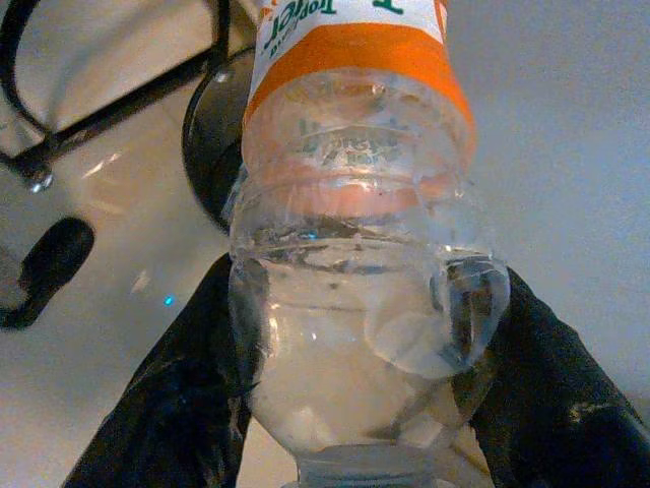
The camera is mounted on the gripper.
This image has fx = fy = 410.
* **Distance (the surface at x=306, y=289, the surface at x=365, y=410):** 2.3 cm
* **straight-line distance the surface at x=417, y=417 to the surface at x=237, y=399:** 3.1 cm
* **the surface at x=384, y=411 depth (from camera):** 7.0 cm
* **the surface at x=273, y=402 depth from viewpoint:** 7.2 cm
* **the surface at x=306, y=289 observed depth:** 7.1 cm
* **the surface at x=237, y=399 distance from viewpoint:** 6.8 cm
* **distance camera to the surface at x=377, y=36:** 8.5 cm
